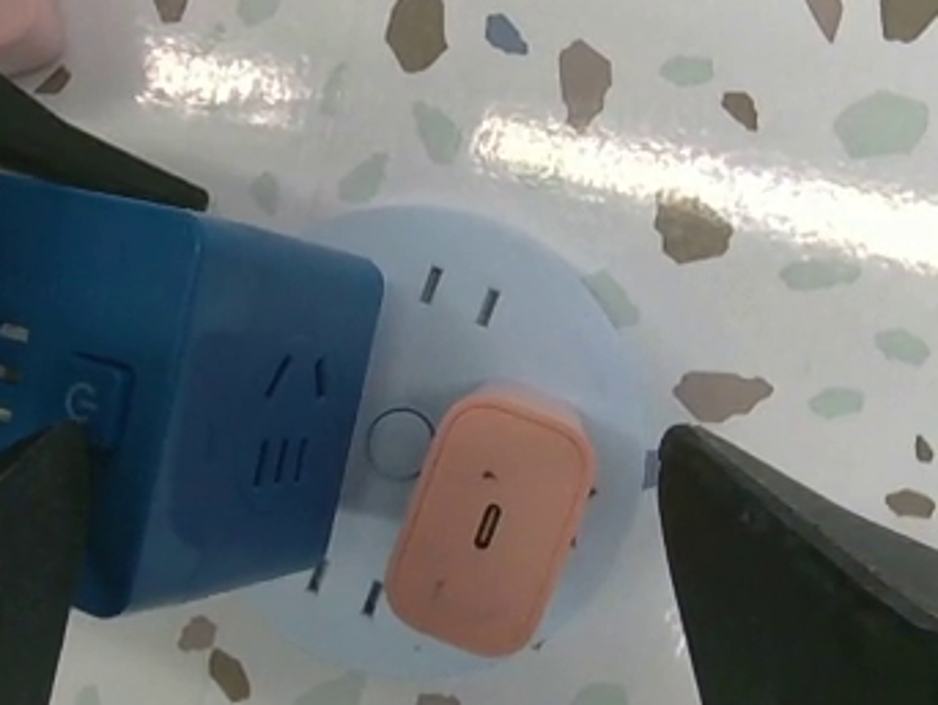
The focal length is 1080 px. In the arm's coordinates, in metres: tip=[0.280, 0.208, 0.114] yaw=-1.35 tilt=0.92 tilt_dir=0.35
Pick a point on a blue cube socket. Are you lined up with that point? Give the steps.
Blue cube socket: pixel (207, 341)
Where the gripper would land if it went straight down: (451, 414)
Gap right in the picture ~ -0.025 m
Gap up in the picture ~ 0.015 m
Picture right, in the arm's axes = (cos(yaw), sin(yaw)) = (cos(-1.35), sin(-1.35)) = (0.219, -0.976)
Picture up, in the arm's axes = (-sin(yaw), cos(yaw)) = (0.976, 0.219)
Move = gap right * picture right + gap up * picture up = -0.025 * (0.219, -0.976) + 0.015 * (0.976, 0.219) = (0.009, 0.028) m
New position = tip + move = (0.280, 0.208) + (0.009, 0.028) = (0.289, 0.236) m
Distance to move = sqrt(0.009**2 + 0.028**2) = 0.029 m
Lined up (within 0.02 m)? 0.029 >= 0.02, so no
